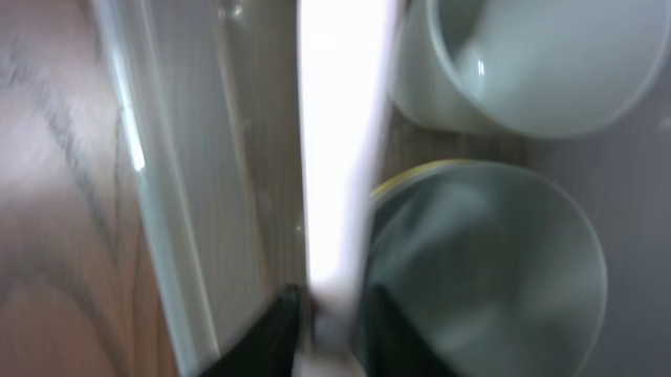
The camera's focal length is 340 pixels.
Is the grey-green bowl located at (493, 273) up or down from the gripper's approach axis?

In the gripper's own frame, pointing straight at the grey-green bowl located at (493, 273) requires the gripper to move down.

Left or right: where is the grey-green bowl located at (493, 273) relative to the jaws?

It's right for the grey-green bowl located at (493, 273).

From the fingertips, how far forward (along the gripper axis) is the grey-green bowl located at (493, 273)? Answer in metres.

The grey-green bowl located at (493, 273) is 0.074 meters ahead.

